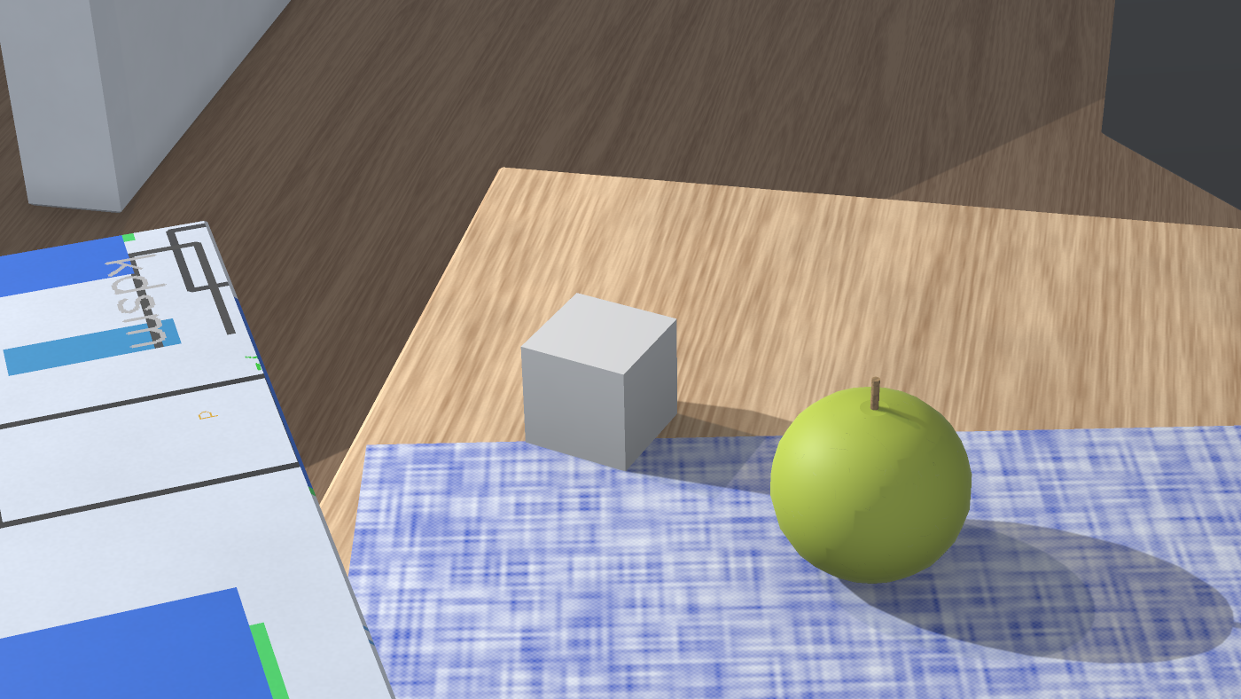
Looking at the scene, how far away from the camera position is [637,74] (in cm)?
251.9

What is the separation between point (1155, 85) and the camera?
0.636 m

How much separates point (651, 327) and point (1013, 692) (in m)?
0.175

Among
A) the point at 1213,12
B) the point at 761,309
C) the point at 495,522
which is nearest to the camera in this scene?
the point at 1213,12

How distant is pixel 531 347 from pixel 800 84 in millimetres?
1785

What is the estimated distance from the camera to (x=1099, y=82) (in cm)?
248.0

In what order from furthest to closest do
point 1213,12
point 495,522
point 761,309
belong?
point 761,309, point 495,522, point 1213,12

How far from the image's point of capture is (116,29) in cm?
221.4

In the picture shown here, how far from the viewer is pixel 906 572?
679mm

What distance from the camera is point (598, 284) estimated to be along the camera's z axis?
2.787 ft

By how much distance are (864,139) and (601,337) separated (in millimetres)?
1666

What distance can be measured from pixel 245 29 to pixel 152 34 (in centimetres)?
26.4

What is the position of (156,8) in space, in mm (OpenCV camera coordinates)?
(-465, -342, 2305)

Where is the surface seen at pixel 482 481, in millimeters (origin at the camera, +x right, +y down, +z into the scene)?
(-45, 43, 744)

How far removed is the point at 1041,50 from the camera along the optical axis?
2.552 metres

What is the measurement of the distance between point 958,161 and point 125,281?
6.418 feet

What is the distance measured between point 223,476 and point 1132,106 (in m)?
0.350

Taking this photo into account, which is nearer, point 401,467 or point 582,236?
point 401,467

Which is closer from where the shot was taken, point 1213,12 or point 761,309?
point 1213,12

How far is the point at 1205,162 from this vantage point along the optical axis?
0.628m

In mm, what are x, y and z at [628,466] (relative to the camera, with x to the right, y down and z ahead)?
(3, 38, 749)

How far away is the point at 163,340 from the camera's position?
416mm
